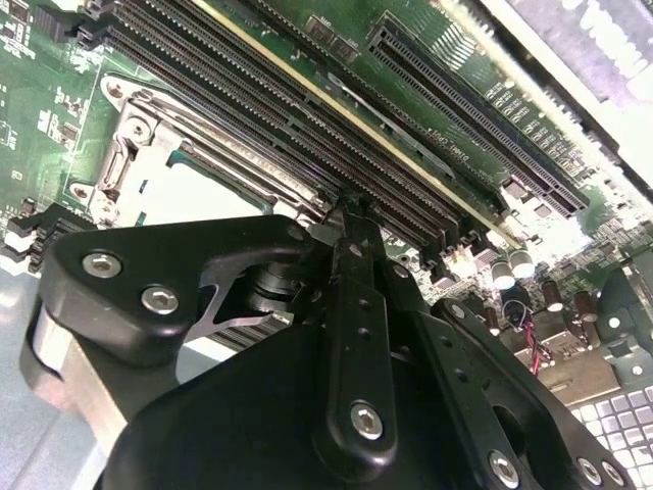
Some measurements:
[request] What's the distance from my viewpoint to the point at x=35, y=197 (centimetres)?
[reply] It's about 17.6 cm away.
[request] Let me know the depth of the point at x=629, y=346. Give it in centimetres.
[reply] Somewhere near 15.3 cm.
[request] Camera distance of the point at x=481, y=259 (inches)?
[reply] Maybe 5.7 in.
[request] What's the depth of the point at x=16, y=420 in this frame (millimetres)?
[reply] 167 mm from the camera.
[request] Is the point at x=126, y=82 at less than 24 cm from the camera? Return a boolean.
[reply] True
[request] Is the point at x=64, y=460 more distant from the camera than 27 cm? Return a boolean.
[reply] False
